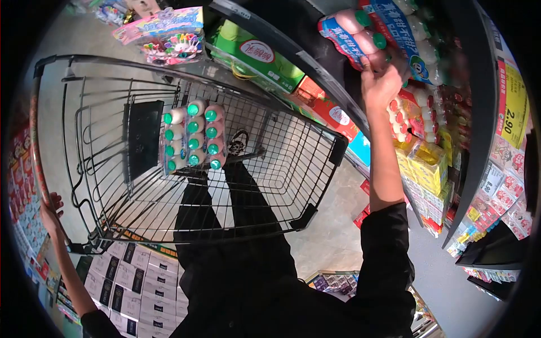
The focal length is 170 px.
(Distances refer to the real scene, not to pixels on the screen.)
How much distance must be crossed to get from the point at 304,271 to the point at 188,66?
2.35 meters

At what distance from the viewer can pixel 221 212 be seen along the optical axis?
1075 millimetres

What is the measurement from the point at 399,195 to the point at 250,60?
54.9 centimetres

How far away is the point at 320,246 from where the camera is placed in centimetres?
182.0

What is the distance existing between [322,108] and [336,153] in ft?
0.80

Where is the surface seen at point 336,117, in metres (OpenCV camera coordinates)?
(0.251, -0.215, 0.628)

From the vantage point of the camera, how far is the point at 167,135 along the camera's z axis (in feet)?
1.51

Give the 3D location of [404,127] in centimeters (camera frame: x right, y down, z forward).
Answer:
(34.8, -11.8, 35.1)

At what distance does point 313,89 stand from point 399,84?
1.227 ft

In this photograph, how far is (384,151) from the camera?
0.26m

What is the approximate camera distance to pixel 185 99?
570 mm

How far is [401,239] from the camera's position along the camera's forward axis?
0.676 feet

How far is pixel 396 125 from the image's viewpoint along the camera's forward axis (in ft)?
1.20

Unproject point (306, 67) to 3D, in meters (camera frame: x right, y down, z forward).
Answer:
(0.076, -0.231, 0.327)

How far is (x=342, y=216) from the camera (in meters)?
1.70

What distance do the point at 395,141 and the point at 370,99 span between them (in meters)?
0.27

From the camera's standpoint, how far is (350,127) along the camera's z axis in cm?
67.2
